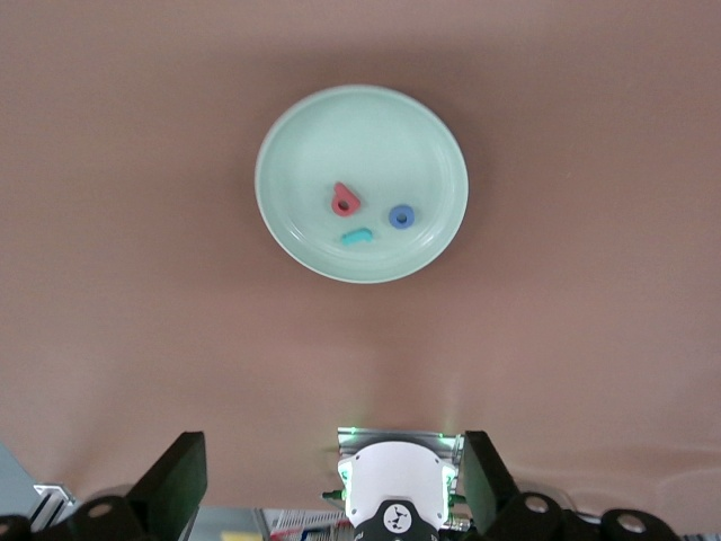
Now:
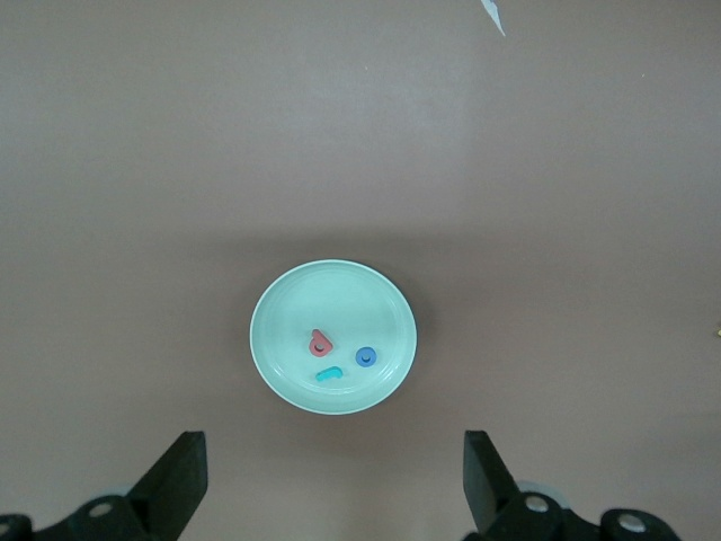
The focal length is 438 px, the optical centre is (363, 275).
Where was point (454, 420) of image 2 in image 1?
[504, 294]
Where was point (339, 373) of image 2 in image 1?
[369, 236]
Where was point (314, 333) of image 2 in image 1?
[337, 186]
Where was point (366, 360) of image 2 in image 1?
[402, 220]
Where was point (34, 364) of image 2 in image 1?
[16, 220]
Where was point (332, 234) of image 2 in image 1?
[360, 48]
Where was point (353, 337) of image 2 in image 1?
[386, 192]
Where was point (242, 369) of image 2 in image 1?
[253, 228]
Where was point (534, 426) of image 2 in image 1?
[598, 300]
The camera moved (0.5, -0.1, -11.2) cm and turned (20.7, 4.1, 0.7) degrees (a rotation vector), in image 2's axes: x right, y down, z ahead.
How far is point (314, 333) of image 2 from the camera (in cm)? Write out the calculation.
Match in image 1: (337, 186)
Lens distortion: small
Corrected for the turn = (337, 186) rotated by (-20.7, -4.1, -0.7) degrees = (305, 347)
Shift in y = 347 - 333 = 14 px
Pixels from centre = 347 - 275 = 72 px
Depth = (focal length * move down - pixels from centre * move ahead) / shift = (438 * (-0.1) - 72 * (-11.2)) / 14 = (-43.8 - (-806.4)) / 14 = 762.6 / 14 = 54.5 cm
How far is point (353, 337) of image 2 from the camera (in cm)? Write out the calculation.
Match in image 1: (386, 192)
Lens distortion: small
Corrected for the turn = (386, 192) rotated by (-20.7, -4.1, -0.7) degrees = (354, 352)
Shift in y = 352 - 337 = 15 px
Pixels from centre = 352 - 275 = 77 px
Depth = (focal length * move down - pixels from centre * move ahead) / shift = (438 * (-0.1) - 77 * (-11.2)) / 15 = (-43.8 - (-862.4)) / 15 = 818.6 / 15 = 54.6 cm
